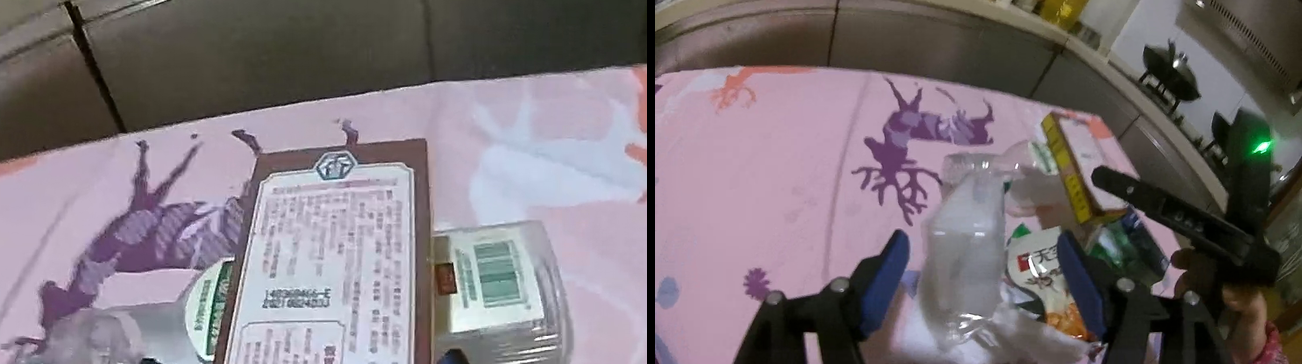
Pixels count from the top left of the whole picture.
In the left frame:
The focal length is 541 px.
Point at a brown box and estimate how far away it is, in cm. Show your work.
Position in the image: (327, 345)
Edge pixels: (222, 321), (432, 341)
Size in pixels = sqrt((432 - 222)**2 + (341 - 321)**2) = 211 px
True size ~ 5.6 cm
Distance = focal length * true size / size in pixels = 541 * 5.6 / 211 = 14.4 cm
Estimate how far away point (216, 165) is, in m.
0.35
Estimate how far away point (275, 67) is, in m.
0.59
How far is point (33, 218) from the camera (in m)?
0.36
